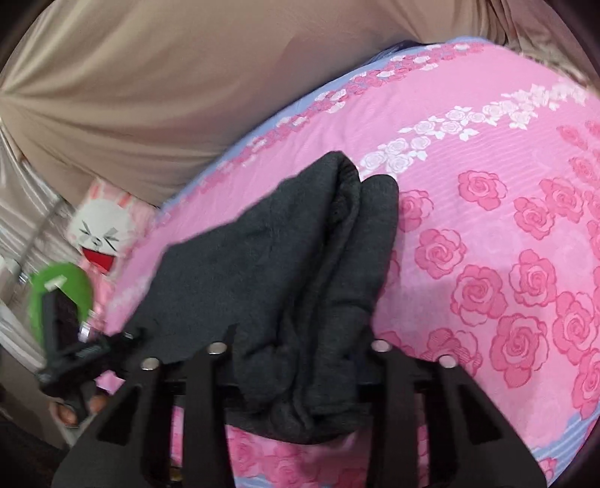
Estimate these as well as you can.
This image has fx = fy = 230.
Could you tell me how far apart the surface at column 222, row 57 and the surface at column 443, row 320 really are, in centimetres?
54.6 centimetres
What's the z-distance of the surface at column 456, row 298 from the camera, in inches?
3.7 inches
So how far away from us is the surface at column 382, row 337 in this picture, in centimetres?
10.7 centimetres
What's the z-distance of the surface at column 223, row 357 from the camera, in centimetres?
7.9 centimetres
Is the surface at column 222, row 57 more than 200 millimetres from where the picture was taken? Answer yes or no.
yes
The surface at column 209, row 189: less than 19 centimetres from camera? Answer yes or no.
no
